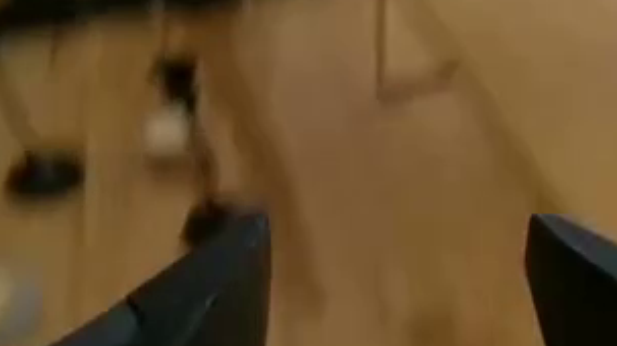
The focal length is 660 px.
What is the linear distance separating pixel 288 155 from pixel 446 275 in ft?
0.606

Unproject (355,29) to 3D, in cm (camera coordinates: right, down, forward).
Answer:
(5.3, -15.9, 72.1)

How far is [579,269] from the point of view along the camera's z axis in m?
0.086

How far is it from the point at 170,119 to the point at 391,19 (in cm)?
27.2

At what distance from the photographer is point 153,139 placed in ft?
2.044

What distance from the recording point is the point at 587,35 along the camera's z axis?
43.7 centimetres

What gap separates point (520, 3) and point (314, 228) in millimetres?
237

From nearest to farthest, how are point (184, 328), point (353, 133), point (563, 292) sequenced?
point (184, 328), point (563, 292), point (353, 133)

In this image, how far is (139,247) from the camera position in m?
0.541

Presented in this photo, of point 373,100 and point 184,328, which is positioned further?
point 373,100

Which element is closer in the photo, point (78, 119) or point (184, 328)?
point (184, 328)

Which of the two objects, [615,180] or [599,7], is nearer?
[615,180]

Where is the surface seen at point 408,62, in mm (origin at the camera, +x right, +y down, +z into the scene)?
(104, -115, 673)

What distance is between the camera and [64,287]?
519 mm

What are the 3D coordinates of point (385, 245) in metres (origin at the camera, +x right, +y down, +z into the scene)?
(0.062, 0.056, 0.519)

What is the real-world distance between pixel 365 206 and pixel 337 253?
5.2 centimetres

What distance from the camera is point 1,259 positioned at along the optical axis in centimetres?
54.4

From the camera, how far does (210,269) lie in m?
0.084

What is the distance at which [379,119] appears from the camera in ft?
2.028

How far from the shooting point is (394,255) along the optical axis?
51.1 cm

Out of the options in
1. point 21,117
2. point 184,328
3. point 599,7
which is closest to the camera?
point 184,328

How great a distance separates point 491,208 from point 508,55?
149mm

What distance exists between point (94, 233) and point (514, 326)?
33.7 cm
